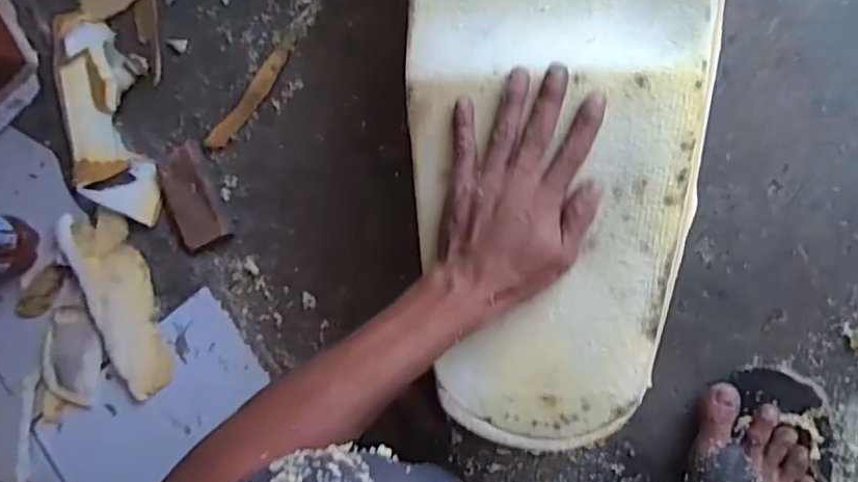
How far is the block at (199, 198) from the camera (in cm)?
67.5
